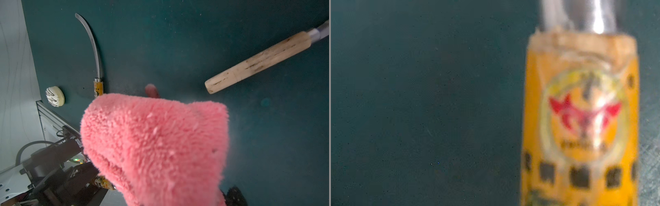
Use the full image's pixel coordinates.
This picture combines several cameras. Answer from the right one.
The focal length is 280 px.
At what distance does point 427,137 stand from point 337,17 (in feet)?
0.34

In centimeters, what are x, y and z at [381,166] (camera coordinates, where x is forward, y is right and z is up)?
(21.7, -7.1, -3.7)

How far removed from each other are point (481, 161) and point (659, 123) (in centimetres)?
11.5

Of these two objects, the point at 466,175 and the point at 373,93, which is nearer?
the point at 466,175

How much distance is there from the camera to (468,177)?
196 millimetres

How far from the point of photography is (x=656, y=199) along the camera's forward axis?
0.15m

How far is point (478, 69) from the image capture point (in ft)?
0.63

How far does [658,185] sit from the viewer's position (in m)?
0.15

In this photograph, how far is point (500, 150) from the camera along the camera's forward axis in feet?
0.62

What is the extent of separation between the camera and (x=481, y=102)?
19.1 cm

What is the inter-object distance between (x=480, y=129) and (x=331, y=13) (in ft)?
0.44

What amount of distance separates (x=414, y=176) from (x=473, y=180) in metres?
0.04

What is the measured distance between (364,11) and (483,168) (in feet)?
0.43

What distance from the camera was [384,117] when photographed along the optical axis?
21.6cm

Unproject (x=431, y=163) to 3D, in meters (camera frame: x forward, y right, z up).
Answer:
(0.205, -0.038, -0.036)

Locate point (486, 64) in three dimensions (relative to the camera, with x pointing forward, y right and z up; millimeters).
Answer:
(189, -5, 24)

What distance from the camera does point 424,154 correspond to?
20.6 cm

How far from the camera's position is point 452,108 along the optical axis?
199 mm

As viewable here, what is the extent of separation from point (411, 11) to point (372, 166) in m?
0.10
